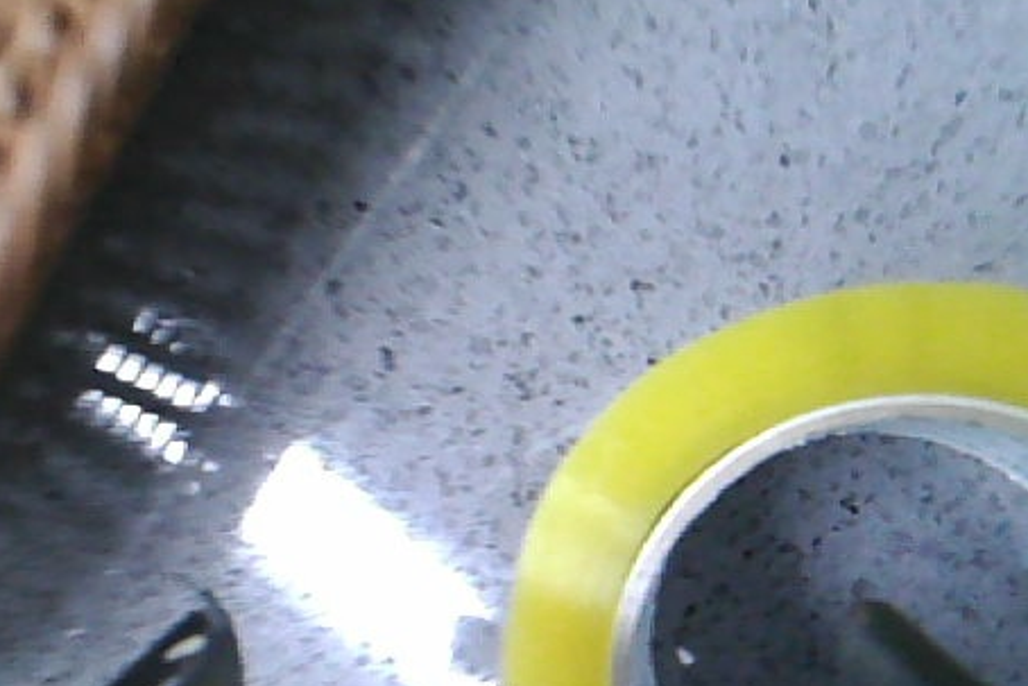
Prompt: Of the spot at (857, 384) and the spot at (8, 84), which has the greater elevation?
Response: the spot at (8, 84)

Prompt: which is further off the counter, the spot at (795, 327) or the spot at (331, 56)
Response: the spot at (795, 327)

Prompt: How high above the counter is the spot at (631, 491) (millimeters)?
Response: 44 millimetres

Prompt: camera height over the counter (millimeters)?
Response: 193 millimetres

